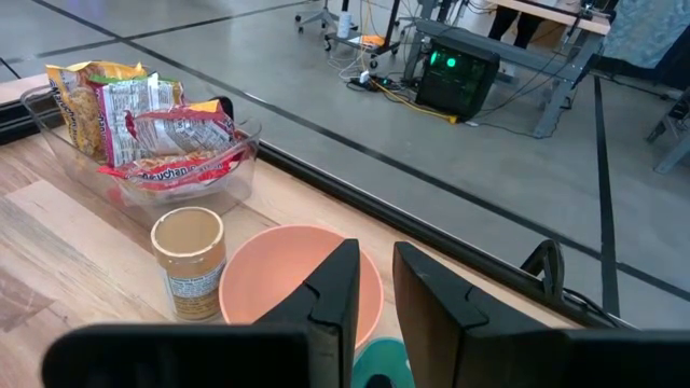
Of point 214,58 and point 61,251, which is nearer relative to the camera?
point 61,251

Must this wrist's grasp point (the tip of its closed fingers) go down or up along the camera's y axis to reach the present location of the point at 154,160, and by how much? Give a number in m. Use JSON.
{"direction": "up", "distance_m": 0.060}

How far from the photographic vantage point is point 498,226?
1888 mm

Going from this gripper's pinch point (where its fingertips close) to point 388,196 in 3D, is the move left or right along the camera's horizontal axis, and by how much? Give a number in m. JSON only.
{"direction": "right", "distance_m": 0.225}

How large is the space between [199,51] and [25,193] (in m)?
3.046

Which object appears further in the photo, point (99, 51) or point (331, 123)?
point (99, 51)

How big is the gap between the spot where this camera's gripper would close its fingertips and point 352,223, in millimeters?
393

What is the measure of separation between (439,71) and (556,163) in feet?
3.638

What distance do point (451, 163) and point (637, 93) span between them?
3.452m

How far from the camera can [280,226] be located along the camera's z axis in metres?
0.370

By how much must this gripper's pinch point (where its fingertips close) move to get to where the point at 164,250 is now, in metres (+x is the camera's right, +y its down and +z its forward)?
(-0.157, 0.025, 0.172)

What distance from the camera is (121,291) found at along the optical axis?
0.367m

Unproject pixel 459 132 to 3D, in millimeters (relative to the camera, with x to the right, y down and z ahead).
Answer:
(865, -488, 2653)

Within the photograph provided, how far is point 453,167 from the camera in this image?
7.436 feet

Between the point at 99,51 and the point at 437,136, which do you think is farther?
the point at 99,51

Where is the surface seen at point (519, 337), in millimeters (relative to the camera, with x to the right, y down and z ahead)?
(21, 17, 43)

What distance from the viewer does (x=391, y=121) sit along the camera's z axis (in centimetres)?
261.9

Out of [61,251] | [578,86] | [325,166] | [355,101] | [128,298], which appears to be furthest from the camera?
[578,86]

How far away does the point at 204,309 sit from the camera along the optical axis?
1.104ft

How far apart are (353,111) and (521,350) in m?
2.665

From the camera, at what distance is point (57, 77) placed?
1.426 ft

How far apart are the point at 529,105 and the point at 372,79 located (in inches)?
59.07

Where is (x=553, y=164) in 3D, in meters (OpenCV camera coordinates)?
(1.500, -0.231, 2.513)

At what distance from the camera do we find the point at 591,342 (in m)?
0.035

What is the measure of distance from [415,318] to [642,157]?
3675 millimetres

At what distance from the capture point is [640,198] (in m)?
2.361

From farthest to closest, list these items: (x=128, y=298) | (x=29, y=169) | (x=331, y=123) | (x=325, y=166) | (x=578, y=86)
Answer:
(x=578, y=86), (x=331, y=123), (x=325, y=166), (x=29, y=169), (x=128, y=298)
